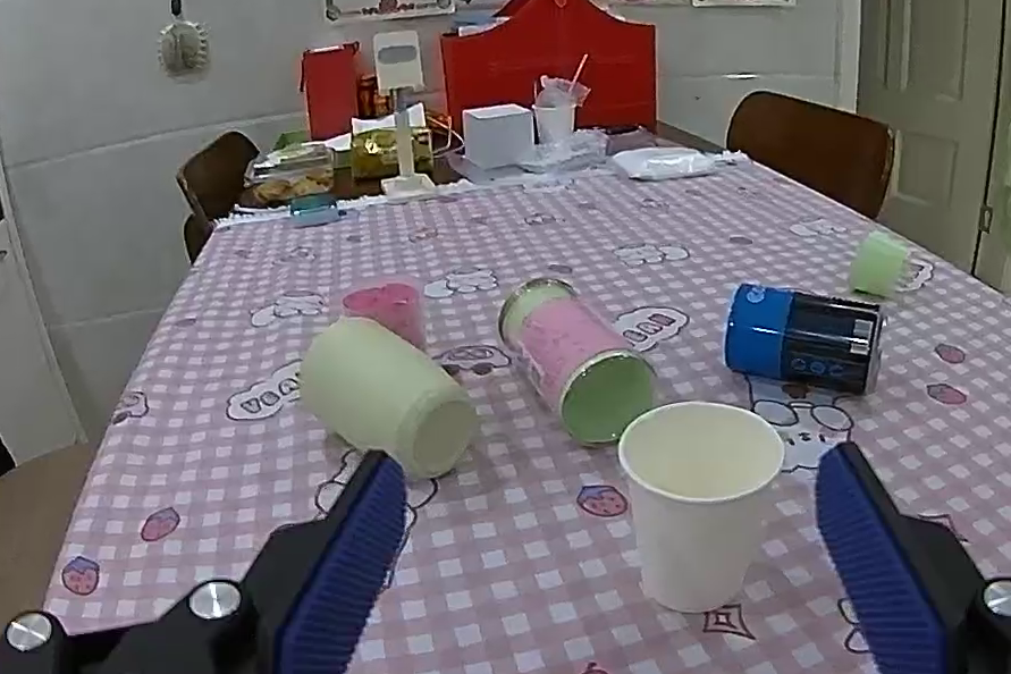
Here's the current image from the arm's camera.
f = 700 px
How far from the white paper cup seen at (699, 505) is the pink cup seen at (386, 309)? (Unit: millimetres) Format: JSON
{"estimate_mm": 294}
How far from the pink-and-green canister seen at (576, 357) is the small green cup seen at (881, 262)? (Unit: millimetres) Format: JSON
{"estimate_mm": 330}
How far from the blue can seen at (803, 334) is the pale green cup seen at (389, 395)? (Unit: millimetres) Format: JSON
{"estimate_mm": 277}
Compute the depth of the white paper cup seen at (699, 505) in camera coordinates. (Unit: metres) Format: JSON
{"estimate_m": 0.271}
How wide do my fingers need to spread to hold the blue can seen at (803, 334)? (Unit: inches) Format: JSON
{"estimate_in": 2.6}
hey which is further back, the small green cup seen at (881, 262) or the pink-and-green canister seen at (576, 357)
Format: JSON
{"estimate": "small green cup"}
